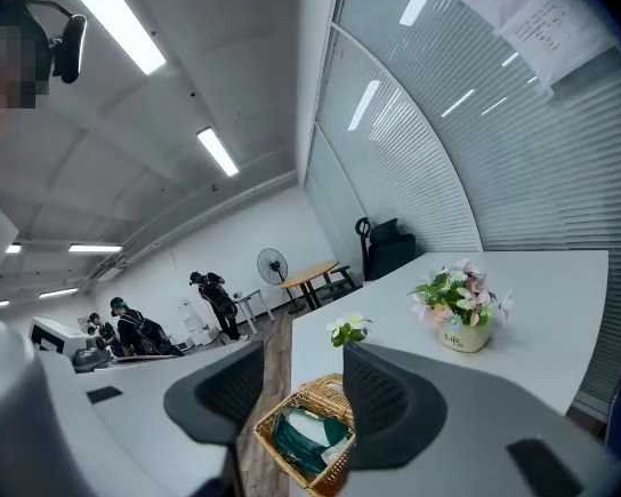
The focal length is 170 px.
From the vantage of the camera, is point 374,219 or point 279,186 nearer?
point 374,219

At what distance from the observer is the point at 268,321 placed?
340.2 cm

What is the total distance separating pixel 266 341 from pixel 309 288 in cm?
112.0

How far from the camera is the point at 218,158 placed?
2242 mm

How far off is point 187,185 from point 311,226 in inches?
124.93

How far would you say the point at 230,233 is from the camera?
12.885 ft

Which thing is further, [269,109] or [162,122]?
[269,109]

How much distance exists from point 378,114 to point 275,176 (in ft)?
10.55

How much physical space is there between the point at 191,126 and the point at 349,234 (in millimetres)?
3106

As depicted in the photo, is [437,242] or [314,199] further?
[314,199]

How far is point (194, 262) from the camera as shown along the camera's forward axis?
3.73 m

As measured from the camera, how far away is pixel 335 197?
237.0 centimetres

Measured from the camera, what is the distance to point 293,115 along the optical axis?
231.3 centimetres

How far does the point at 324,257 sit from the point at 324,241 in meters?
0.37

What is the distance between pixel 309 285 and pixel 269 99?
3266 mm

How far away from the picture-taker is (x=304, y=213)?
4112 mm

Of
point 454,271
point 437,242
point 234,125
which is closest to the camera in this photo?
point 454,271

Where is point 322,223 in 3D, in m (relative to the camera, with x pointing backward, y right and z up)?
(-3.779, 0.265, 0.553)

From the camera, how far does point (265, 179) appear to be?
3.80 meters

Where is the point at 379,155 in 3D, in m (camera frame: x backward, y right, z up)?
(-1.143, 0.504, 0.671)

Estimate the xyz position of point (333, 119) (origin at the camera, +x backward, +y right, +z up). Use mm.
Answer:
(-1446, 235, 1232)

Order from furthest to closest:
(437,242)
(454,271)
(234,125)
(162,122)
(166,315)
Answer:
(166,315) > (234,125) > (162,122) > (437,242) > (454,271)

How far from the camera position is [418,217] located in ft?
3.44
